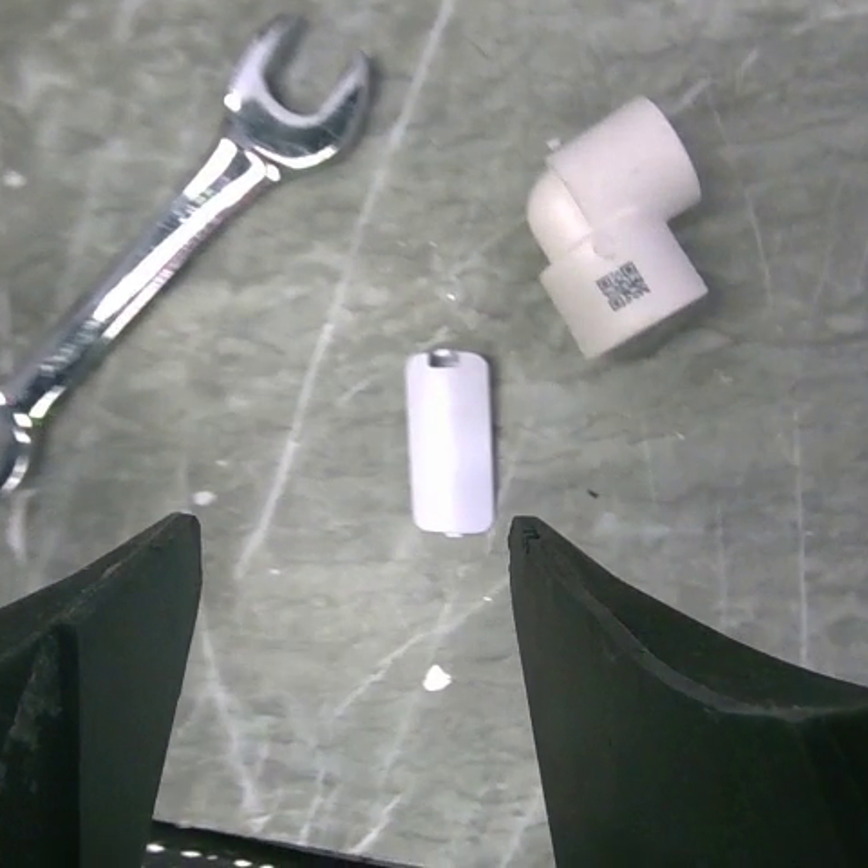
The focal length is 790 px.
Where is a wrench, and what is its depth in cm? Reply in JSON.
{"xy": [277, 143], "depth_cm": 25.9}
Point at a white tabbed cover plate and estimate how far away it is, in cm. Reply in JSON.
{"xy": [447, 371], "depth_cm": 25.3}
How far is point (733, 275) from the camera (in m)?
0.23
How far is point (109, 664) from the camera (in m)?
0.10
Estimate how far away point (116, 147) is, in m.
0.28
